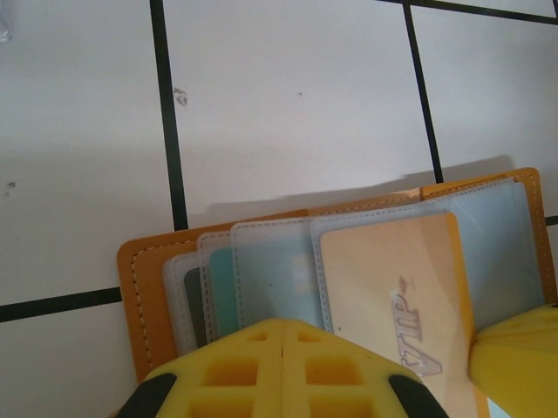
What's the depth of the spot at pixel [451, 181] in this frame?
137 millimetres
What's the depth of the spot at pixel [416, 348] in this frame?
106 millimetres
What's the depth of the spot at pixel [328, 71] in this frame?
124 millimetres
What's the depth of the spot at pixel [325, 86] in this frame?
123 millimetres
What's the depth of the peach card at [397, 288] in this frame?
105 millimetres
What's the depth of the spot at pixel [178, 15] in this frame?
108 millimetres
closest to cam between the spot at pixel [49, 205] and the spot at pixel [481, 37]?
the spot at pixel [49, 205]
